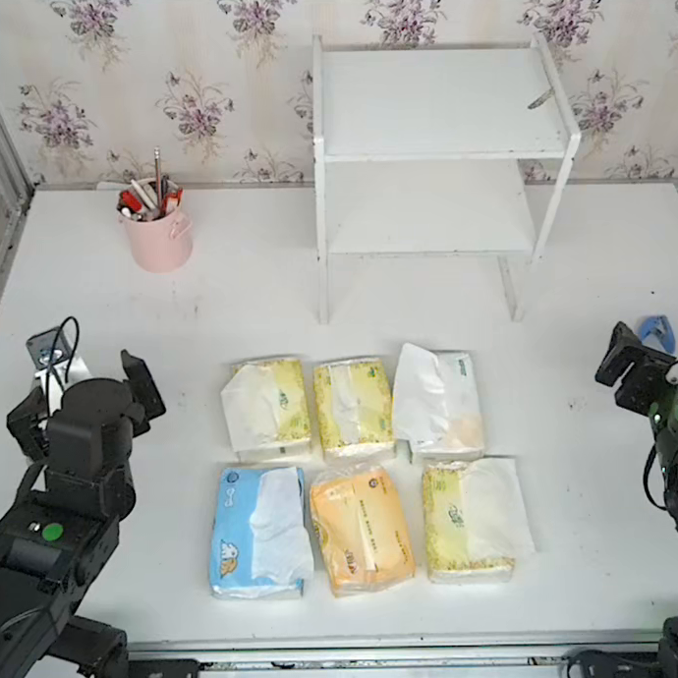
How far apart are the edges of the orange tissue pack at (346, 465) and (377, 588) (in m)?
0.14
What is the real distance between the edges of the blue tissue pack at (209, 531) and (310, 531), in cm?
11.4
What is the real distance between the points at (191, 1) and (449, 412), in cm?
66.6
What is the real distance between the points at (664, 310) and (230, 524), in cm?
69.1
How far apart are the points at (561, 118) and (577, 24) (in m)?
0.32
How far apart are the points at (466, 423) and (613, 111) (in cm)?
59.7
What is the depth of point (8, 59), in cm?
106.2
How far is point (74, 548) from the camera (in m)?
0.55
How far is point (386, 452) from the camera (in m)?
0.90
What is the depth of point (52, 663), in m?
0.63
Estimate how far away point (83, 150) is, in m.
1.20
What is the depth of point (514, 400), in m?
0.96
